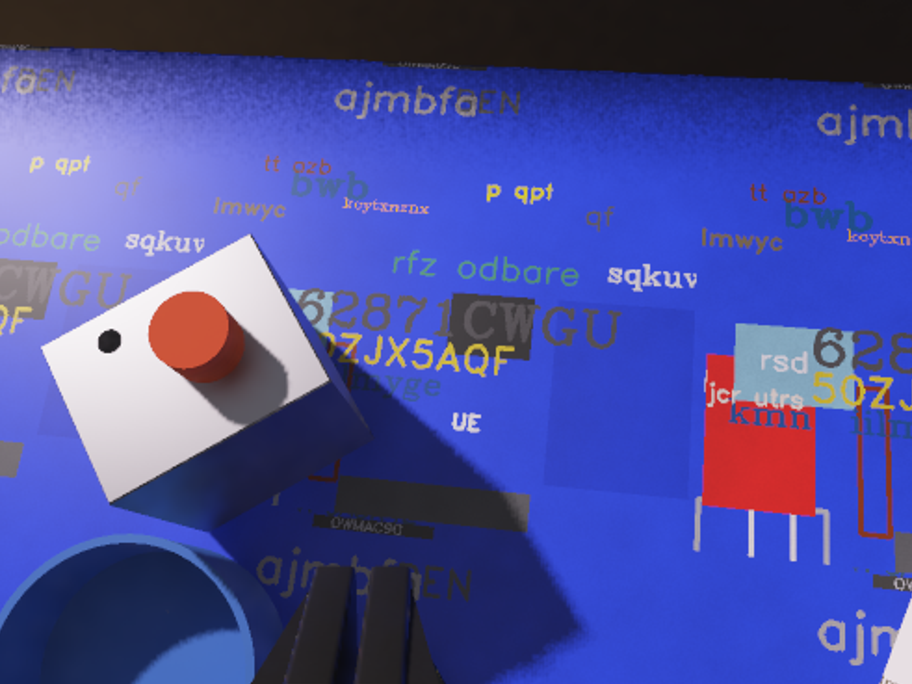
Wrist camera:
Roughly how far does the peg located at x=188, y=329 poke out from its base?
1.3 centimeters

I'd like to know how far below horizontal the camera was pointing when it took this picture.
70 degrees

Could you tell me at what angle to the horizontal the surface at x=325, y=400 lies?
90 degrees

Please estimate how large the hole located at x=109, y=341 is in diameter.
0.7 centimeters

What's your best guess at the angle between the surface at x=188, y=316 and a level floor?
0 degrees

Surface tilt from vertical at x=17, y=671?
0 degrees

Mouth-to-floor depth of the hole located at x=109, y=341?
0.8 centimeters

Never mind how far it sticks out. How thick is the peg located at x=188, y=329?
2.1 centimeters

